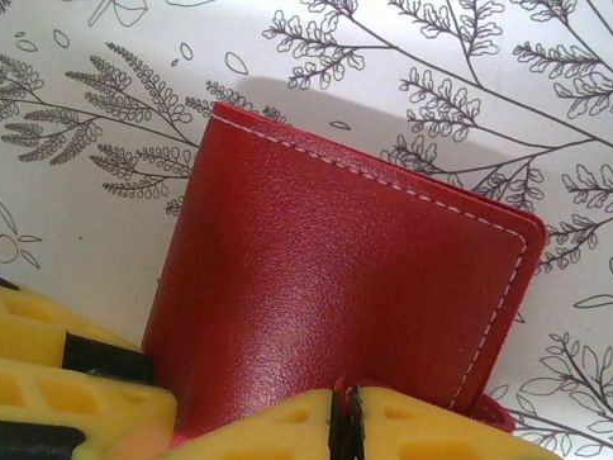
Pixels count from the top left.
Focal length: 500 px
[request] Report the depth value at point (236, 50). Roughly is fine.
[reply] 12 centimetres
[request] Is point (228, 454) farther from the camera than point (595, 416), or is it the other way around?
[reply] Point (595, 416)
[request] Estimate how far from the lens point (153, 439) is. Roughly is fine.
[reply] 10 centimetres
[request] How far is point (236, 50) located from point (228, 454)? Roughly is fine.
[reply] 9 centimetres
